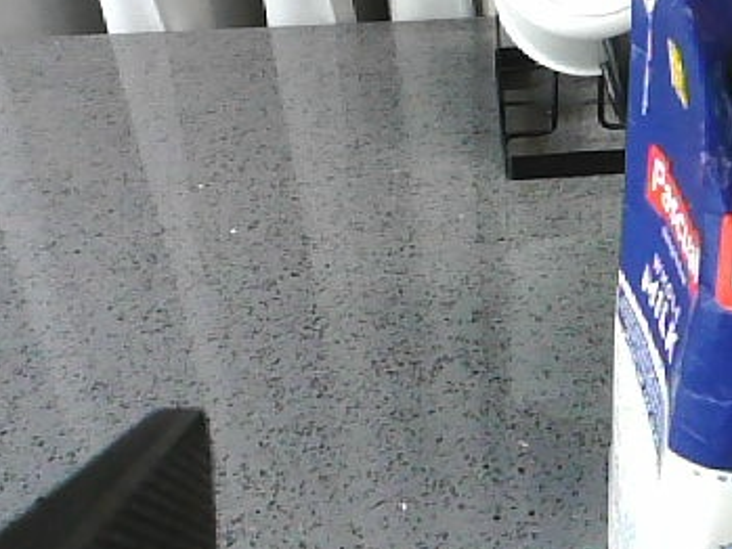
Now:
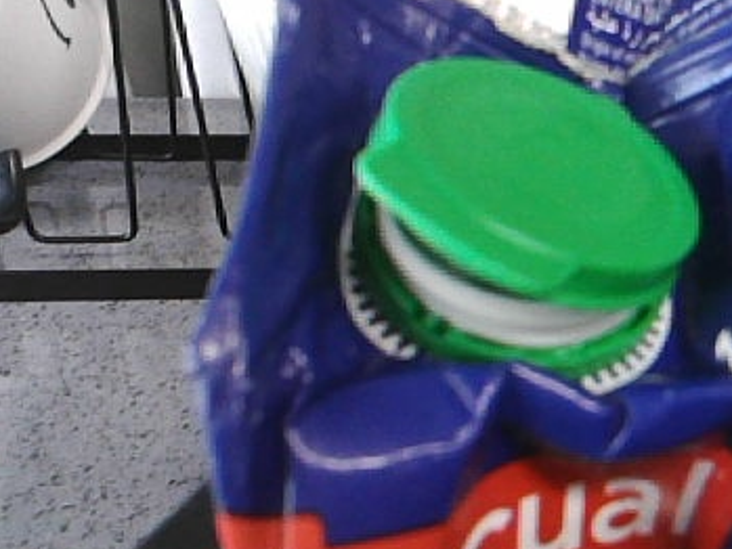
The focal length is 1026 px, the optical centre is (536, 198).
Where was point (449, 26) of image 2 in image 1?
moved
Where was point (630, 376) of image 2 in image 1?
moved
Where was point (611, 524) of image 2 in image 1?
moved
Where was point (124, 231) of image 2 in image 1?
hidden
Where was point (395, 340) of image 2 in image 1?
moved
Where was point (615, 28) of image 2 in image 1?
moved
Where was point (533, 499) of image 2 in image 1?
moved
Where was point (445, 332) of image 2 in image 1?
moved
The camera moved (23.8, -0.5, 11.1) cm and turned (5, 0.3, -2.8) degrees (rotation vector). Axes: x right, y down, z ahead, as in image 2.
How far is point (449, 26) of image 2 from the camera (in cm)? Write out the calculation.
Match in image 1: it moved, so can't triangulate
Depth by eye ≈ 9.2 cm
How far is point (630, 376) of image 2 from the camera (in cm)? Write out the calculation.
Match in image 1: it moved, so can't triangulate
Depth by eye ≈ 7.9 cm
